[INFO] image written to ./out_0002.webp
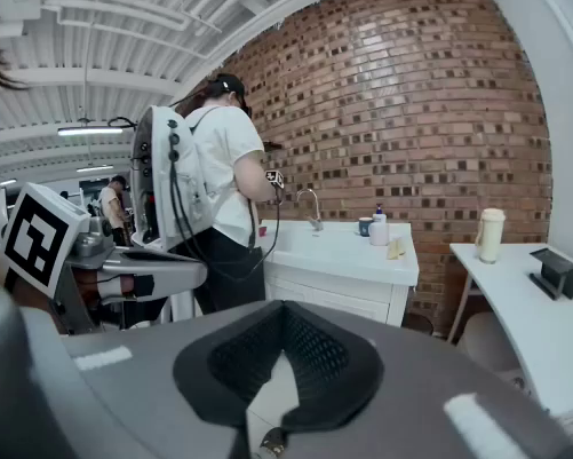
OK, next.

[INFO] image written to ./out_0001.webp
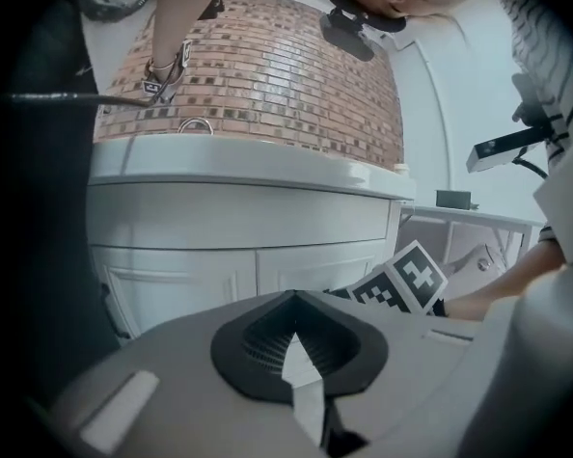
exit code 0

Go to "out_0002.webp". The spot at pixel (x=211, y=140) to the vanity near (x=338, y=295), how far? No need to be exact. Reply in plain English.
My estimate is 68 cm.
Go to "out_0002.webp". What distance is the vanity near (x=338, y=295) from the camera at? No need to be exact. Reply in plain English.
The vanity near (x=338, y=295) sits about 60 cm away.
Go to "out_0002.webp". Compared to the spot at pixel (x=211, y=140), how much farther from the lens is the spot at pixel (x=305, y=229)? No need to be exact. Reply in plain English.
Close to 61 cm.
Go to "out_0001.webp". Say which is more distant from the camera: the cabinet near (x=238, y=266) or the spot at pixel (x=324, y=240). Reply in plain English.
It's the spot at pixel (x=324, y=240).
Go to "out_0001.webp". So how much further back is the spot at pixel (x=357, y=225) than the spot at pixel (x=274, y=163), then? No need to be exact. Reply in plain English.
About 10 cm.
